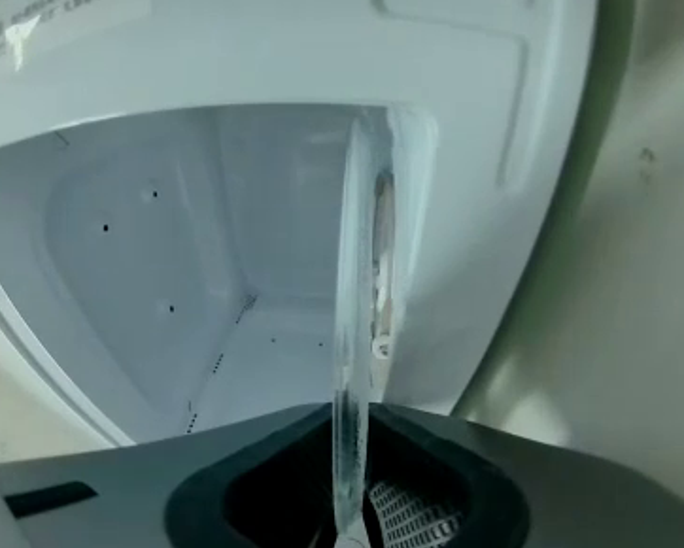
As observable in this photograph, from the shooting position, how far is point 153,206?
240 mm

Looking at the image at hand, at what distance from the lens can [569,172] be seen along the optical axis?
0.210ft

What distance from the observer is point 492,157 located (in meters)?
0.06

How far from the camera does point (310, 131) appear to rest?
291mm

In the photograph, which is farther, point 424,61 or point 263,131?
point 263,131

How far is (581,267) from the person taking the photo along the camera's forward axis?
64 mm

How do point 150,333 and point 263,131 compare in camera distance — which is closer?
point 150,333

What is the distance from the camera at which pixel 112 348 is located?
0.18 metres

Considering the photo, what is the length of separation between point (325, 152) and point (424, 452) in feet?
0.99

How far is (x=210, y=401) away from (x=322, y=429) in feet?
0.86

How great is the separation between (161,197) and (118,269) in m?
0.09

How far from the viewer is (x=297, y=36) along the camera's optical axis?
0.04 m

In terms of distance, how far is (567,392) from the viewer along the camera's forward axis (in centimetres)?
6.7

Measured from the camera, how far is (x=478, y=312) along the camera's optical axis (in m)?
0.07

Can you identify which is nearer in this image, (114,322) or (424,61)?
(424,61)

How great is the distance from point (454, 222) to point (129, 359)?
0.25 m

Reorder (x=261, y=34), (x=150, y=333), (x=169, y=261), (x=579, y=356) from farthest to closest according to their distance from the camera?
(x=169, y=261) → (x=150, y=333) → (x=579, y=356) → (x=261, y=34)

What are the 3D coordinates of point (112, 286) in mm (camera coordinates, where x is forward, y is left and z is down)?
(191, 178, 11)

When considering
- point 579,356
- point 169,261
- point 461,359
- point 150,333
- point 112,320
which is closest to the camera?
point 579,356

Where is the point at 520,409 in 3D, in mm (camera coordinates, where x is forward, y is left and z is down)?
(88, -65, 50)

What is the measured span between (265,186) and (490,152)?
1.025 ft

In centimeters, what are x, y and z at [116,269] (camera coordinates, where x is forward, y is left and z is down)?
(19.6, 18.0, -0.3)

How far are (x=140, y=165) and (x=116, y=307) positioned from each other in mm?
121
